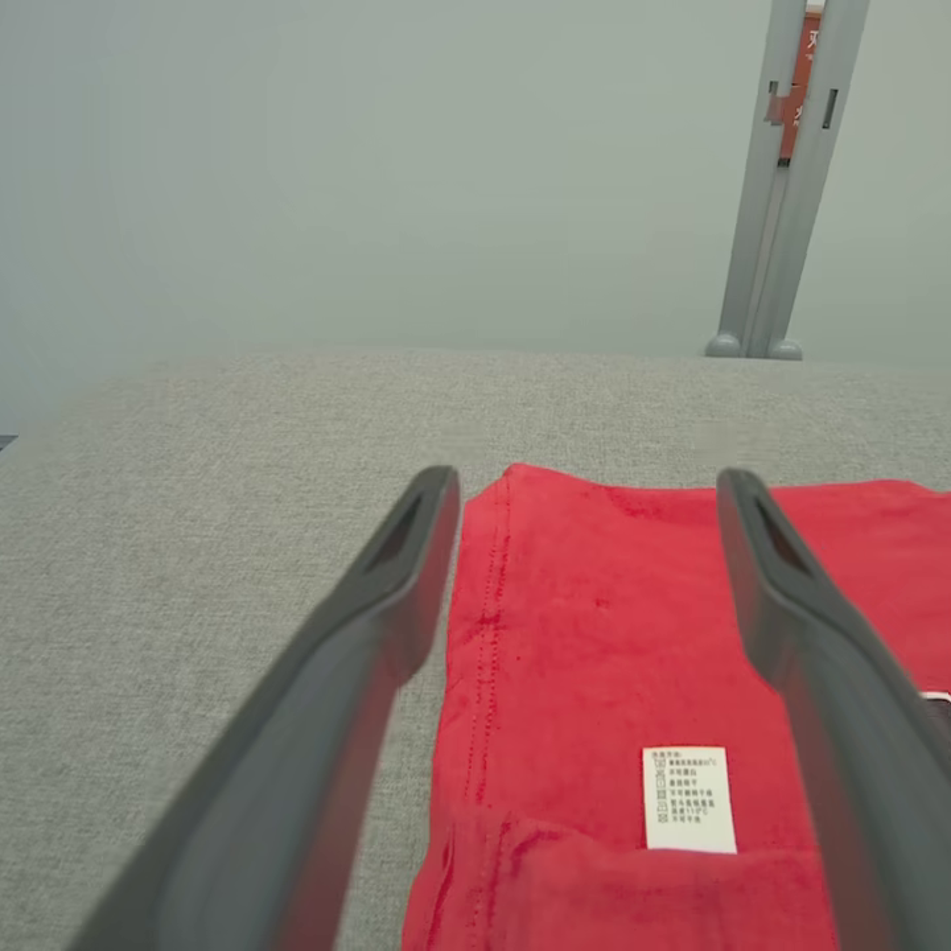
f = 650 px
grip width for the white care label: 1.0 in.
